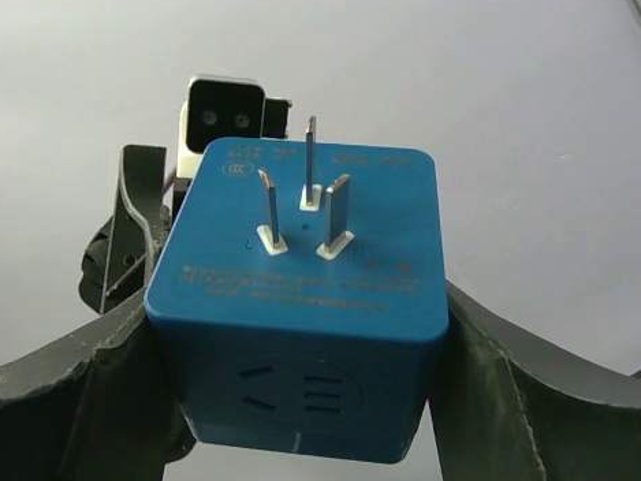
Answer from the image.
Depth to the spot at pixel x=438, y=391, please.
12.5 cm

What depth would a depth sensor at the camera report for the spot at pixel x=264, y=131?
30.4 cm

Looking at this photo, would you say the spot at pixel x=265, y=376 is nearer to the camera than the spot at pixel x=532, y=327?
yes

From where this photo was taken, how far away is the spot at pixel x=234, y=103?
29.4 cm

How far is the spot at pixel x=638, y=78 from me, looking through this camera?
72.0 cm

Depth of the spot at pixel x=397, y=231 from the viewer?
11.7 cm

How far are the spot at pixel x=397, y=231 and the spot at pixel x=265, y=376 from each other?
4.1 cm

